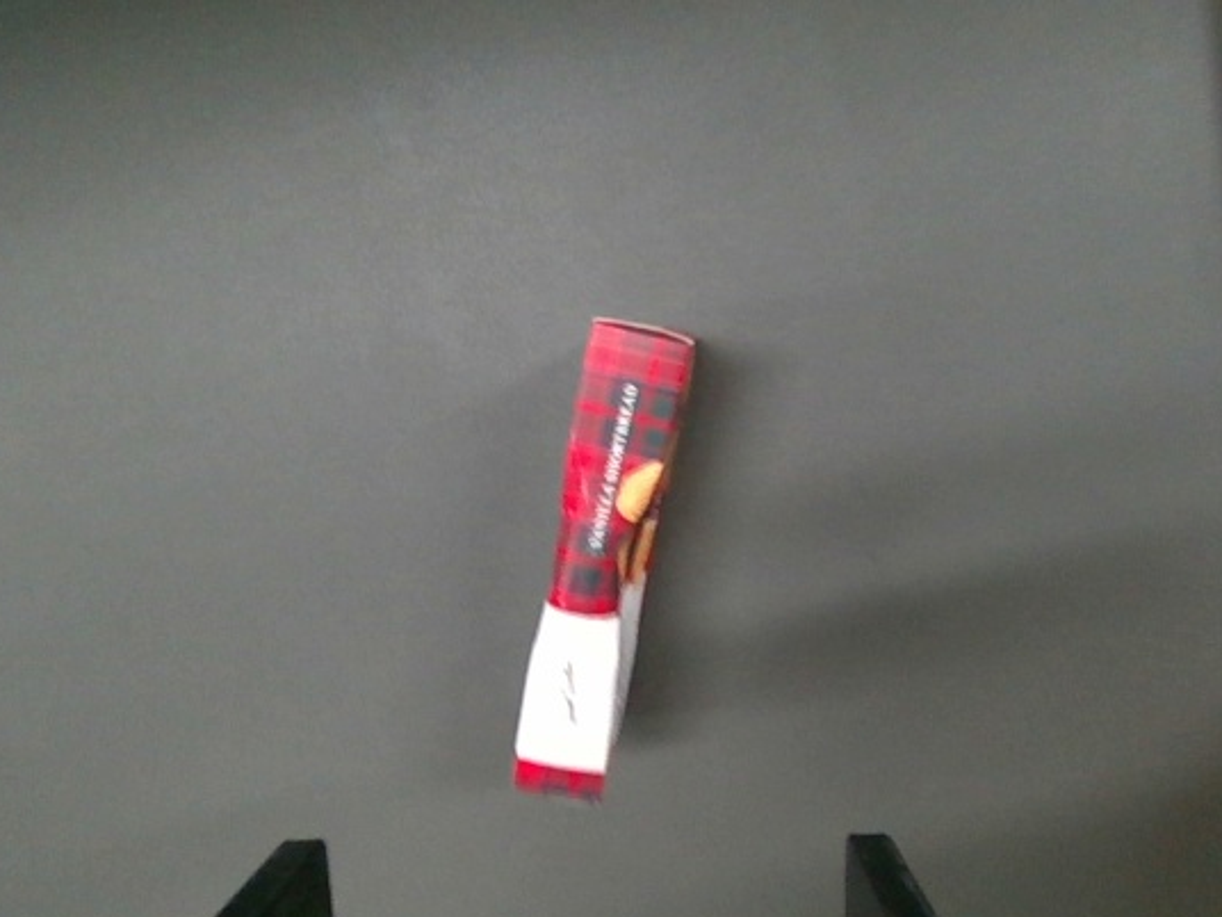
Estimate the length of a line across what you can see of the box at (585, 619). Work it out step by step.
Actual size ~ 20.4 cm
Endpoints: (551, 790), (645, 327)
Apparent size = sqrt((645 - 551)**2 + (790 - 327)**2) = 472 px
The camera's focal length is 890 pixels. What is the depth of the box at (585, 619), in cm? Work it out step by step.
Depth = focal length * actual size / apparent size = 890 * 20.4 / 472 = 38.5 cm
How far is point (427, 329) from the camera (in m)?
0.448
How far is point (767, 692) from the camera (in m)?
0.488
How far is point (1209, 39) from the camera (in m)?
0.405
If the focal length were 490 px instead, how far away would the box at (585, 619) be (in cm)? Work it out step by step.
Depth = focal length * actual size / apparent size = 490 * 20.4 / 472 = 21.2 cm
